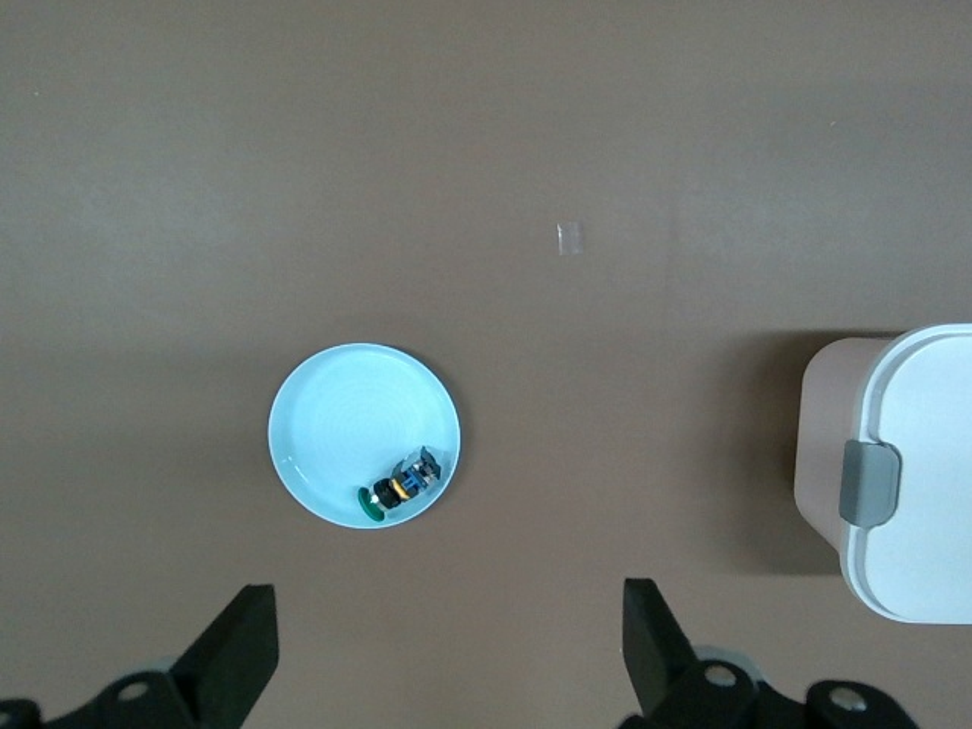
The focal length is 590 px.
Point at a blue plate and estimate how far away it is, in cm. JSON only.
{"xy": [359, 406], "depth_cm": 57.8}
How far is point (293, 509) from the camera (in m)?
0.596
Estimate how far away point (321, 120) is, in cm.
53.9
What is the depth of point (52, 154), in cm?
54.2
